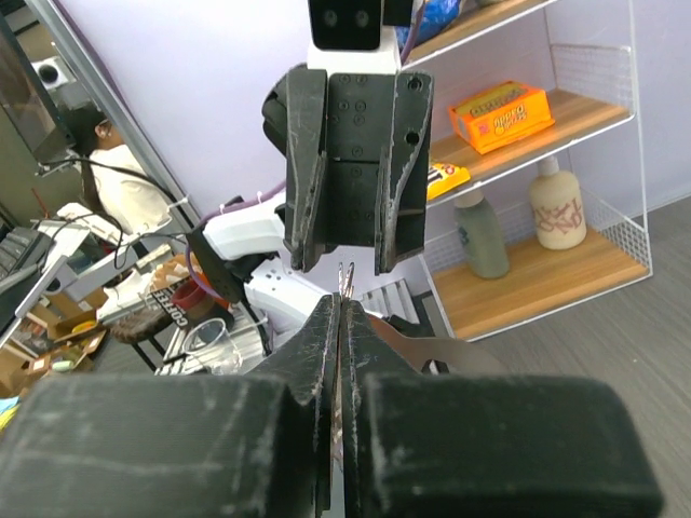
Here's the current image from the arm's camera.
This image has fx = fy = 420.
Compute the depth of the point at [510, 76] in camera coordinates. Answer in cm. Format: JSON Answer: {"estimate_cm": 65}
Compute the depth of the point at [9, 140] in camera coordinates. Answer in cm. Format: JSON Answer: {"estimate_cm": 360}
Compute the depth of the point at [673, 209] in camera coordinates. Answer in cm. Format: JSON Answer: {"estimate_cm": 69}
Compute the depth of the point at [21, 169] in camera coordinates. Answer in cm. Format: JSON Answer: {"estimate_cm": 375}
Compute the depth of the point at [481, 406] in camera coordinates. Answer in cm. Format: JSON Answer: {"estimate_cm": 3}
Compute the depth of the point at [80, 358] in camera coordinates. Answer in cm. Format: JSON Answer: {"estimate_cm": 290}
